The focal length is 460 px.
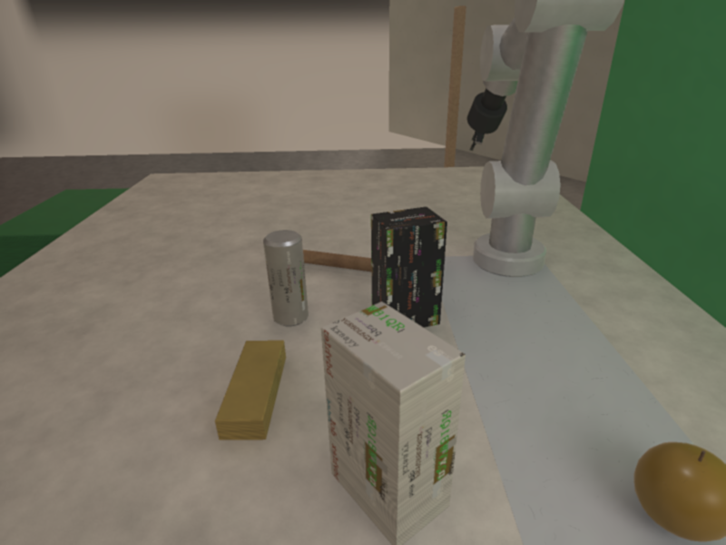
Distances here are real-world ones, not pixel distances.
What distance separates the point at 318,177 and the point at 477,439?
102.0cm

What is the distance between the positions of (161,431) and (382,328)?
0.984 ft

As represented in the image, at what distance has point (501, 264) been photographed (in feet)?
2.574

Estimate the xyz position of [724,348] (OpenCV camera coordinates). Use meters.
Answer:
(0.480, 0.101, 0.608)

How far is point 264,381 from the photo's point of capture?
522 mm

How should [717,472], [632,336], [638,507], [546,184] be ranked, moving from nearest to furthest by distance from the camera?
[717,472] < [638,507] < [632,336] < [546,184]

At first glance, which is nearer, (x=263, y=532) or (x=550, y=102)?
(x=263, y=532)

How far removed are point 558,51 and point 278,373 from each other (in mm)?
543

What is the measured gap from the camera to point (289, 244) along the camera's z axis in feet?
2.009

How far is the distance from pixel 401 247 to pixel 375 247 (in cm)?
5.2

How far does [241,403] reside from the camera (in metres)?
0.492

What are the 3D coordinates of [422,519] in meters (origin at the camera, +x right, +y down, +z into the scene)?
(0.050, 0.209, 0.389)

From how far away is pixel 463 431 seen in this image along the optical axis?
0.491m

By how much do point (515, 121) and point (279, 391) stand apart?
20.15 inches

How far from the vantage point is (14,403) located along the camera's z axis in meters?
0.541

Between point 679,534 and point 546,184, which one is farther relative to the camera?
point 546,184

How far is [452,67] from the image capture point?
2267 millimetres

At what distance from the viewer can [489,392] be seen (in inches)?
21.33

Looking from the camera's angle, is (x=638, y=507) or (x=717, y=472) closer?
(x=717, y=472)

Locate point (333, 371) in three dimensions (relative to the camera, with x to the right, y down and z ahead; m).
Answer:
(-0.024, 0.081, 0.373)

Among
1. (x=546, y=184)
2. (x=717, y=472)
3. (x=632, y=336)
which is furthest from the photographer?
(x=546, y=184)

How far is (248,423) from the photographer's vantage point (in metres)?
0.474

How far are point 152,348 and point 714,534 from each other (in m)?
0.633
